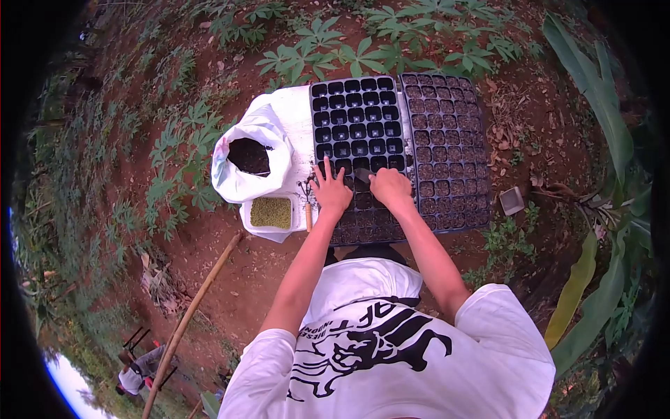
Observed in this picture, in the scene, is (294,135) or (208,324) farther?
(208,324)

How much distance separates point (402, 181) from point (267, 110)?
0.494 metres

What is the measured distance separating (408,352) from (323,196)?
1.334 feet

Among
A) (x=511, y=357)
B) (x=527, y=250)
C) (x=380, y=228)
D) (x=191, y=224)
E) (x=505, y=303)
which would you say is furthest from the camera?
(x=191, y=224)

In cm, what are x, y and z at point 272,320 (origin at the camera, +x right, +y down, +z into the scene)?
(-11.3, 17.5, 31.3)

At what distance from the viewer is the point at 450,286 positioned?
0.360m

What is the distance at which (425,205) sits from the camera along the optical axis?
606 mm

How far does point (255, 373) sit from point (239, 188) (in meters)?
0.478

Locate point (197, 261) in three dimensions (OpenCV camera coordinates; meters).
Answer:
(-1.376, 0.451, 1.703)

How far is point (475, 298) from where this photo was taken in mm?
276

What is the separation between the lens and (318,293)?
48.1 cm

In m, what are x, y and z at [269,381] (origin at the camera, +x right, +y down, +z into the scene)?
(-0.087, 0.204, 0.194)

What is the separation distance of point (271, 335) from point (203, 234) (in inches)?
69.68

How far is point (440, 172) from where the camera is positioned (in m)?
0.590

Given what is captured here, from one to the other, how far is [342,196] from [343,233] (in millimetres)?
157

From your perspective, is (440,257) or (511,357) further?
(440,257)

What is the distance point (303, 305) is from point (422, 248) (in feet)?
0.842

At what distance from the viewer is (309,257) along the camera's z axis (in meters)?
0.417

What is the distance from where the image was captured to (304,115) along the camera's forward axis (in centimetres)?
68.0

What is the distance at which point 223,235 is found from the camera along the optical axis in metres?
1.624

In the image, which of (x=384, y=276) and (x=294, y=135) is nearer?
(x=384, y=276)

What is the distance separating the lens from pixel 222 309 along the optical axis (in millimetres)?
1778

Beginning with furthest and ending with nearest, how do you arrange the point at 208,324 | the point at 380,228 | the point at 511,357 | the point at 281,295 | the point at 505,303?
the point at 208,324 > the point at 380,228 > the point at 281,295 > the point at 505,303 > the point at 511,357
